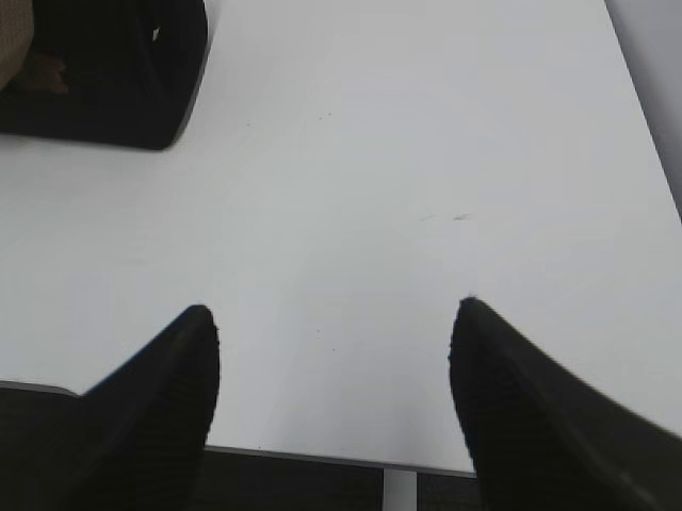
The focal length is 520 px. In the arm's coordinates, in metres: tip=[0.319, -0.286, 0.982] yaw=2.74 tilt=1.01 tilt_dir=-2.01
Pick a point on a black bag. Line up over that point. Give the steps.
Black bag: pixel (133, 53)
Going straight down, the gripper lands at: (311, 484)
Gap right in the picture ~ -0.124 m
Gap up in the picture ~ 0.255 m
Picture right, in the arm's axes = (cos(yaw), sin(yaw)) = (cos(2.74), sin(2.74)) = (-0.920, 0.391)
Picture up, in the arm's axes = (-sin(yaw), cos(yaw)) = (-0.391, -0.920)
Move = gap right * picture right + gap up * picture up = -0.124 * (-0.920, 0.391) + 0.255 * (-0.391, -0.920) = (0.014, -0.283) m
Target = tip + move = (0.319, -0.286) + (0.014, -0.283) = (0.333, -0.569) m
Length of the move = sqrt(0.014**2 + (-0.283)**2) = 0.283 m
Lined up already (within 0.02 m)? 0.283 >= 0.02, so no
